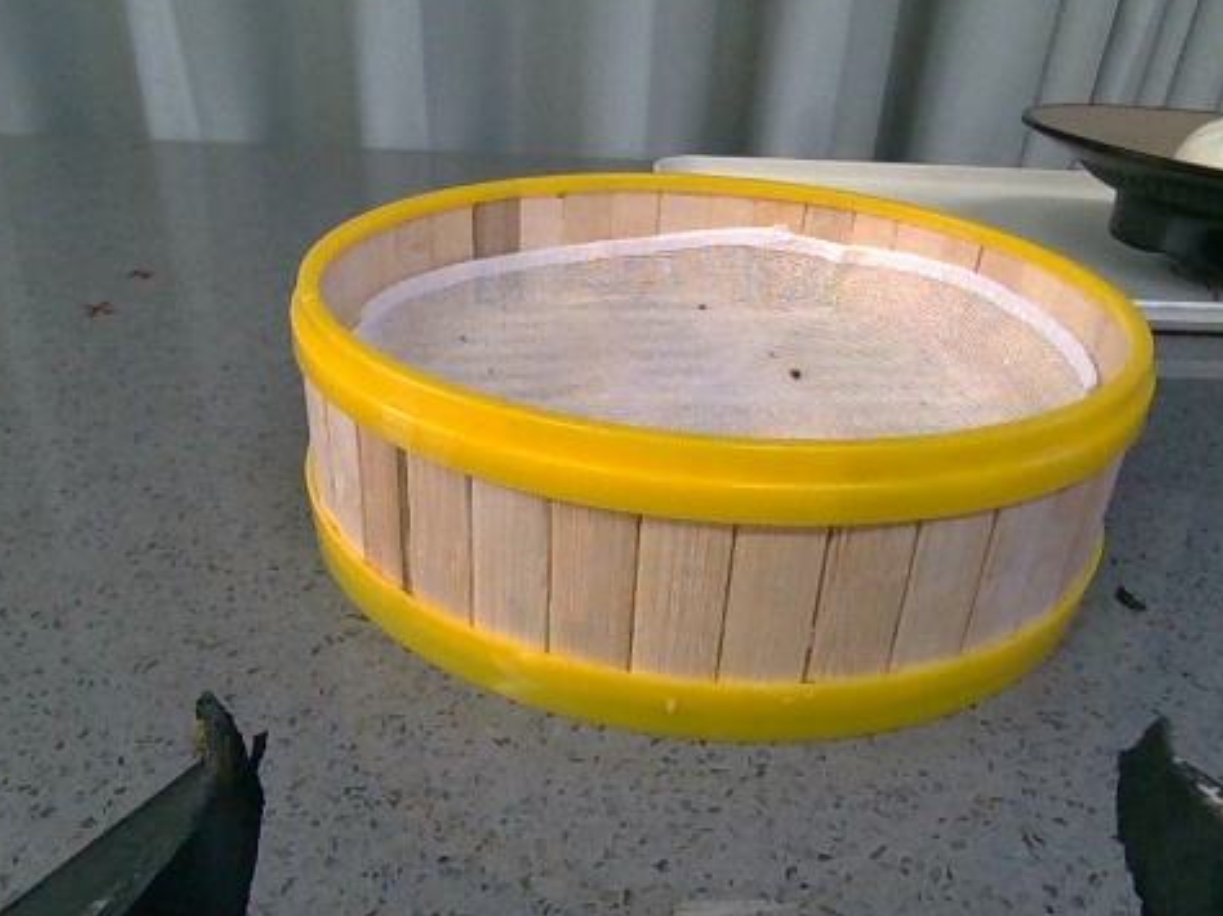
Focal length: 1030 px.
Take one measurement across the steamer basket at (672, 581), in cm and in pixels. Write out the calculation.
Physical span ≈ 17.6 cm
Opposite edges: (309, 429), (1110, 486)
Span in pixels = √((1110 − 309)² + (486 − 429)²) = 803 px
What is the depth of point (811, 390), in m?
0.301
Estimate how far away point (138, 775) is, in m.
0.197
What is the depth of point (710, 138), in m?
0.729
